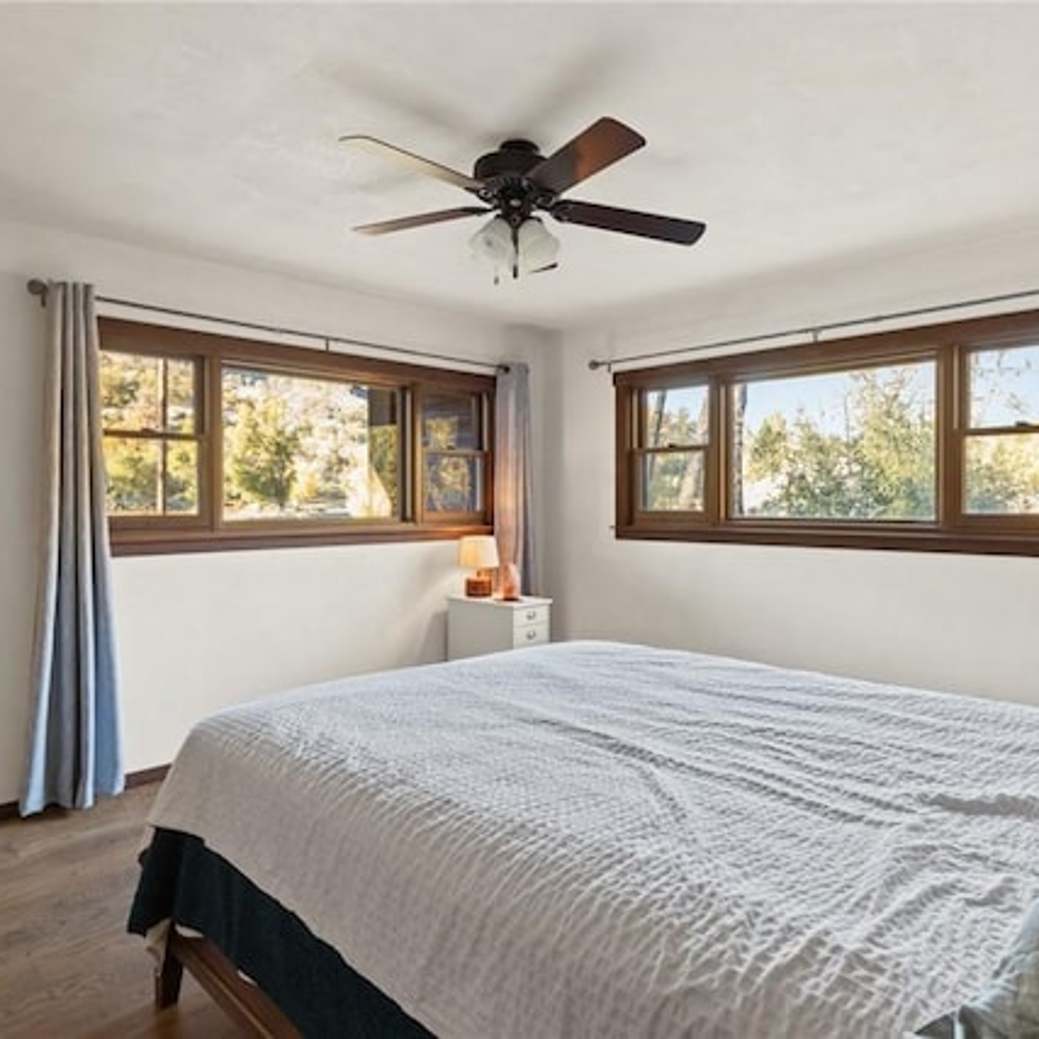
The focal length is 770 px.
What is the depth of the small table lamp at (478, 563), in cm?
454.3
